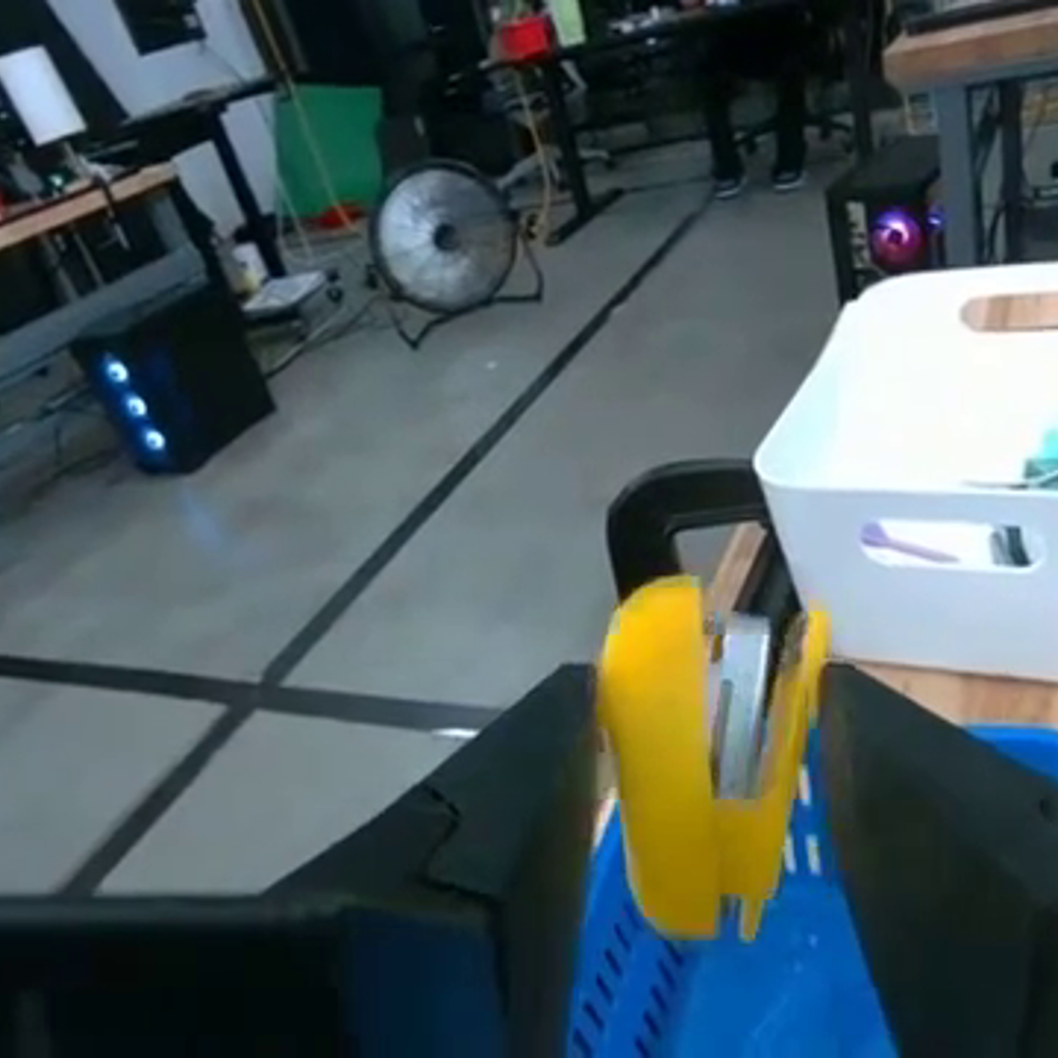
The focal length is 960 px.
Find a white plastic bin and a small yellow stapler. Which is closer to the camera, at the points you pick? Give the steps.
White plastic bin: pixel (924, 412), depth ≈ 45.9 cm
Small yellow stapler: pixel (709, 689), depth ≈ 10.6 cm
Comparison: 10.6 < 45.9
Closer: small yellow stapler
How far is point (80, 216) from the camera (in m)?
2.903
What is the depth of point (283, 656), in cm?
200.8
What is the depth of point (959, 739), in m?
0.084
